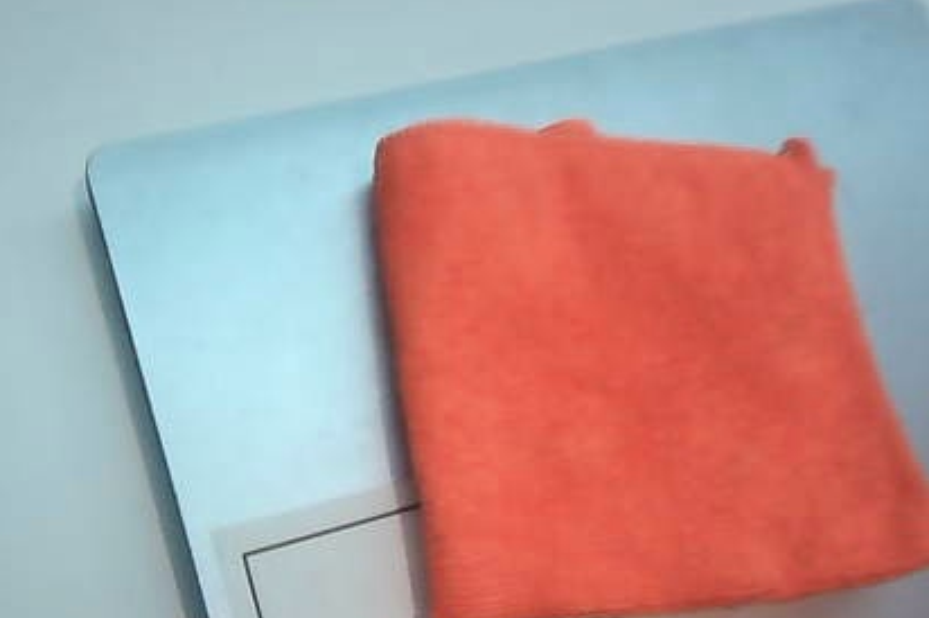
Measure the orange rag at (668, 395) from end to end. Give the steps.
Physical size ≈ 14.8 cm
Edges: (635, 141), (696, 606)
Apparent size = √((696 − 635)² + (606 − 141)²) = 469 px
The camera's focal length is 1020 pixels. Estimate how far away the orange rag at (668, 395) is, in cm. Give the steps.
Depth = focal length × physical size / apparent size = 1020 × 14.8 / 469 = 32.2 cm
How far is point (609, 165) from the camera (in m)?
0.325
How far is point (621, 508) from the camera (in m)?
0.295
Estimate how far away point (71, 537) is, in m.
0.310
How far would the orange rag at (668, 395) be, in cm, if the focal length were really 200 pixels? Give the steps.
Depth = focal length × physical size / apparent size = 200 × 14.8 / 469 = 6.3 cm
